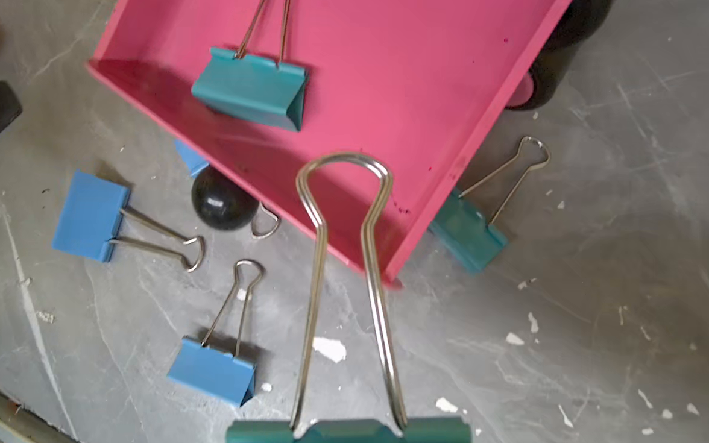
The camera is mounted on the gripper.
<question>For point (199, 364) and the drawer seen at (409, 17), which is farther from the camera?</question>
<answer>point (199, 364)</answer>
<question>For the table seen at (691, 268) and point (560, 23), which is farther from the camera?</question>
<answer>table seen at (691, 268)</answer>
<question>For point (363, 3) and point (272, 399), which is farther from the camera?</question>
<answer>point (272, 399)</answer>
<question>For point (679, 29) and point (415, 152), which is farther from the camera?</question>
<answer>point (679, 29)</answer>
<question>Could you estimate how far point (523, 279) is from the camera (centimetres)?</question>
<answer>24.0</answer>
<question>Can you measure point (679, 29) to the table seen at (691, 268) (centimetres)?</question>
<answer>12.9</answer>
<question>Find the distance between point (199, 364) and the drawer seen at (409, 17). Use centimetres.</question>
<answer>21.1</answer>
<question>Length of the straight line joining point (363, 3) and point (560, 23) (centimetres)?</question>
<answer>8.6</answer>
